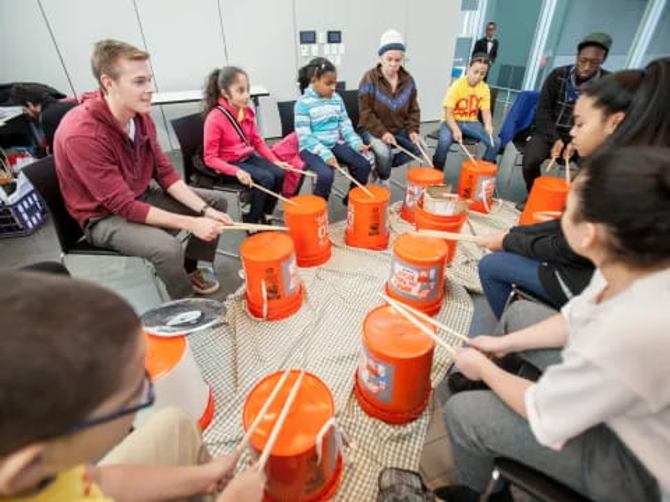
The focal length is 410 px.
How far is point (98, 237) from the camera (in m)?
1.906
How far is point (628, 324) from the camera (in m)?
0.868
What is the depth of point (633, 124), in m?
1.538
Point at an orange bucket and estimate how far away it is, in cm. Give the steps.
Position in the image: (394, 367)
Edges: (388, 306), (395, 423)
Apparent size = √((395 − 388)² + (423 − 306)²) = 117 px
Real size ≈ 41.5 cm
Depth = focal length × real size / apparent size = 410 × 41.5 / 117 = 145.4 cm
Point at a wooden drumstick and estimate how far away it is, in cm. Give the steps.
Position in the image: (281, 421)
Edges: (258, 469), (303, 370)
Apparent size = √((303 − 258)² + (469 − 370)²) = 109 px
Real size ≈ 29.6 cm
Depth = focal length × real size / apparent size = 410 × 29.6 / 109 = 111.3 cm
